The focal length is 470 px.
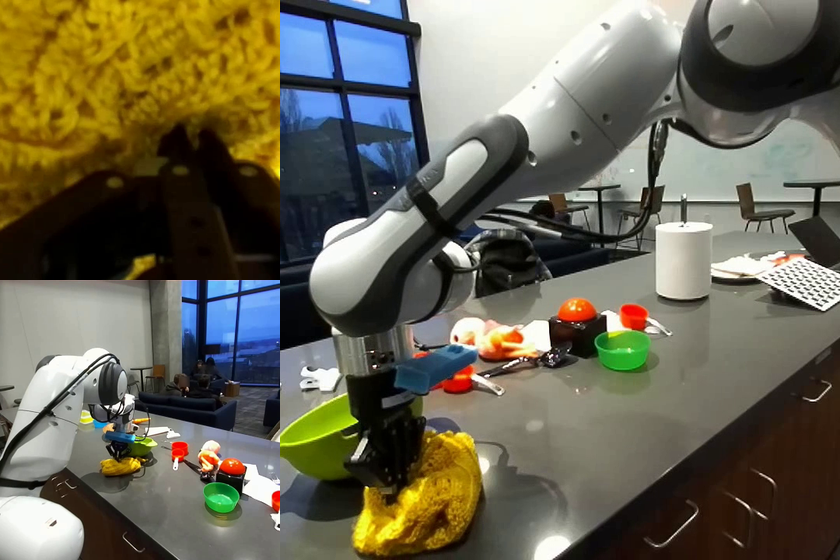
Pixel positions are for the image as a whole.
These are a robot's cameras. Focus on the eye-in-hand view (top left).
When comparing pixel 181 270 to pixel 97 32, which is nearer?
pixel 181 270

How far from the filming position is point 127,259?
0.125m

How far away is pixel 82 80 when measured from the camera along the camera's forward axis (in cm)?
13.7

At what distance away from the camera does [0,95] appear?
0.431 feet

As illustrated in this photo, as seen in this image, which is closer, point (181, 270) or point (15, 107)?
point (181, 270)

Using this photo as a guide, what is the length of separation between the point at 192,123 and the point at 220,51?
26 mm

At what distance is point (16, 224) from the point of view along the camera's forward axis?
103 millimetres

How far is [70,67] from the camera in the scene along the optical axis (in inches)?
5.31

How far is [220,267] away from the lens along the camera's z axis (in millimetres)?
87

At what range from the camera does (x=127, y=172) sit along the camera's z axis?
0.508 feet

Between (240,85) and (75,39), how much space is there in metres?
0.052

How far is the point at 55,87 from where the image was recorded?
0.135 meters

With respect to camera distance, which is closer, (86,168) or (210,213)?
(210,213)

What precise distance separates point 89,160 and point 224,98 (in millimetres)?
46

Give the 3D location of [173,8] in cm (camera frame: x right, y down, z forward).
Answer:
(0.9, -3.8, 13.4)

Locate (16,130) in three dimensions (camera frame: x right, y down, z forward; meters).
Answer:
(-0.037, -0.003, 0.137)

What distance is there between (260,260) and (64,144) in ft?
0.222
